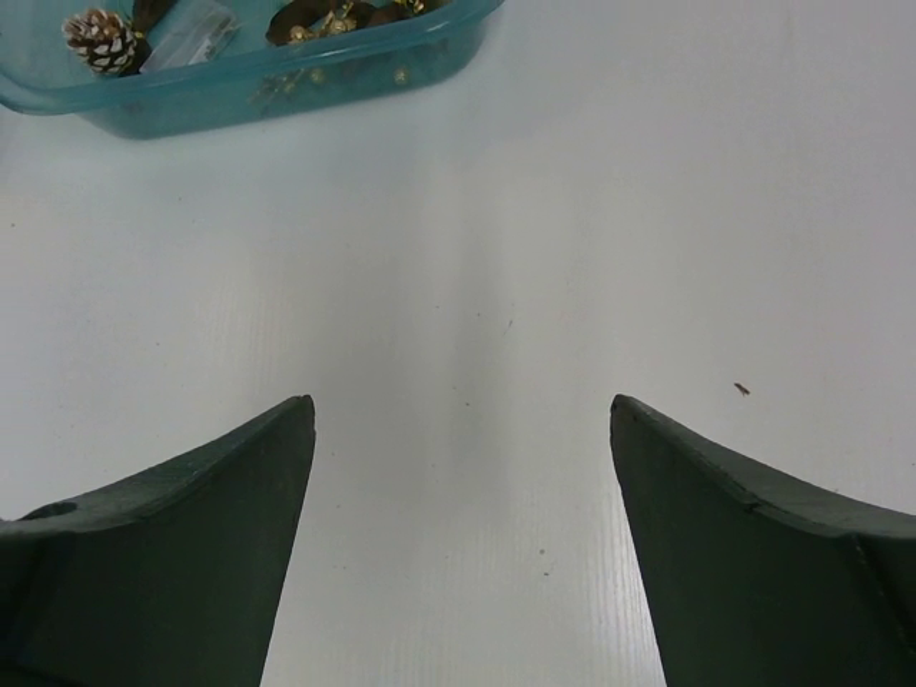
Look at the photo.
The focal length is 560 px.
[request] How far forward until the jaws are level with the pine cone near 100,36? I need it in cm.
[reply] Still 35.4 centimetres.
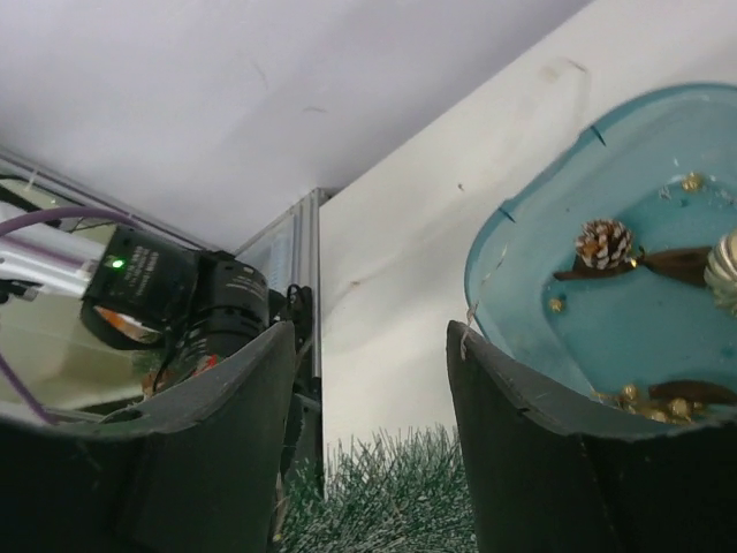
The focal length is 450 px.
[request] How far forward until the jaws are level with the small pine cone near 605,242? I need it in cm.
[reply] Still 18.1 centimetres.
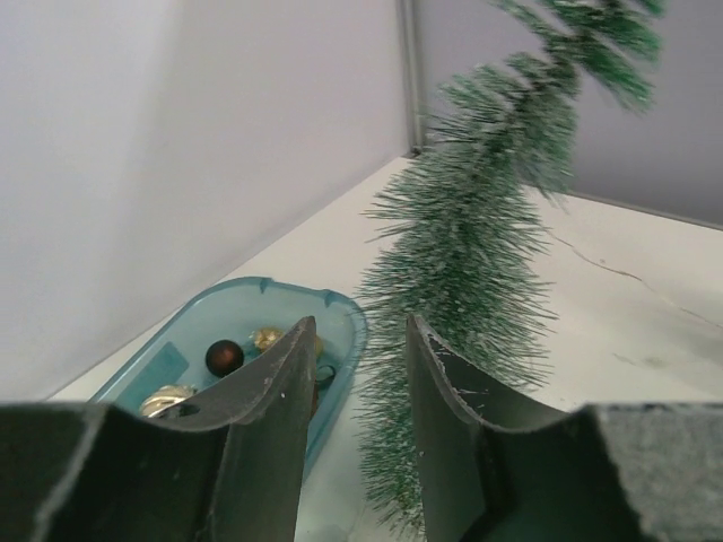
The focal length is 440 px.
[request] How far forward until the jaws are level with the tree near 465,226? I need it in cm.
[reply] Still 8.6 centimetres.
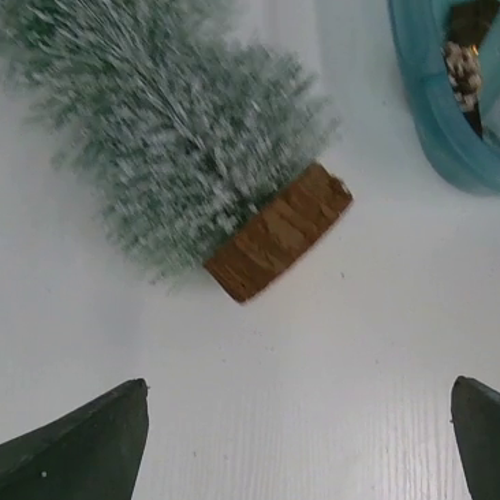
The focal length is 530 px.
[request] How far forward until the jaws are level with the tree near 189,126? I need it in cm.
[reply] Still 18.8 centimetres.
